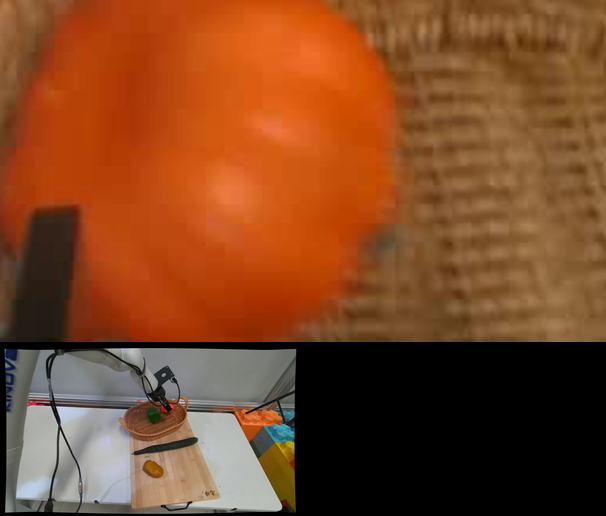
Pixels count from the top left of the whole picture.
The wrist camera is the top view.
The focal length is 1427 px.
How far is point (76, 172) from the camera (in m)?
0.286
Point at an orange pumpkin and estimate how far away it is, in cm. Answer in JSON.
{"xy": [204, 150], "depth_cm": 27.1}
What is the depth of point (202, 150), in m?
0.271
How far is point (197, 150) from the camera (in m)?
0.271
